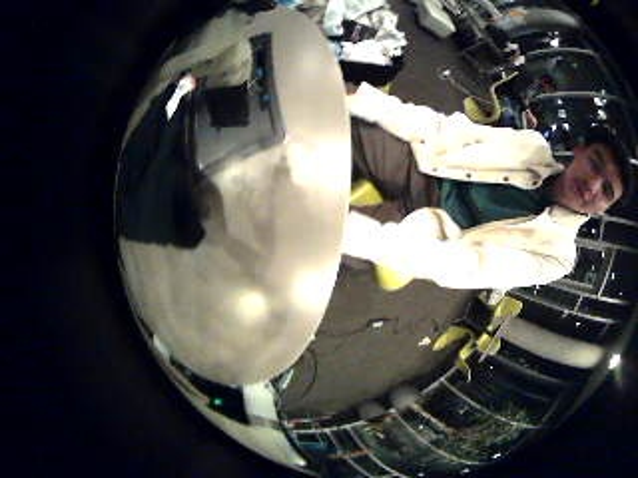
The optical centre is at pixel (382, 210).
[request] Based on this photo, what's the distance between the point at (485, 164) and the point at (479, 311)? Use mm. Leave out the unit.
[reply] 2957
[request] how far away is the point at (375, 228) from the point at (463, 104)
Use mm. Leave out the unit.
[reply] 2056
[request] Could you estimate how far the point at (385, 210) is from the camera? Use mm. Leave out the unit.
[reply] 435
[request] How far apart, point to point, are the point at (391, 243) and the point at (308, 118)? Use mm. Leave out the unit.
[reply] 258
[request] Distance of the point at (375, 228) from the lens? Use mm. Leave out the unit.
[reply] 332
[request] How far into the scene is the point at (485, 164), counting from the camera? Use mm. Leave out the unit.
[reply] 335
